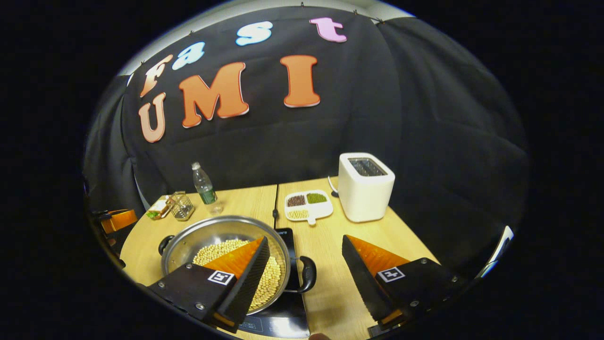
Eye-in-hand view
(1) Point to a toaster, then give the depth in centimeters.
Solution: x=365, y=186, 39.2 centimetres
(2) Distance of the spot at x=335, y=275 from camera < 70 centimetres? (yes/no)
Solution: yes
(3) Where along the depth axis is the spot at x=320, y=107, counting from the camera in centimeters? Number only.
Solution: 66.0
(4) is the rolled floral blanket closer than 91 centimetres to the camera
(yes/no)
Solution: not in frame
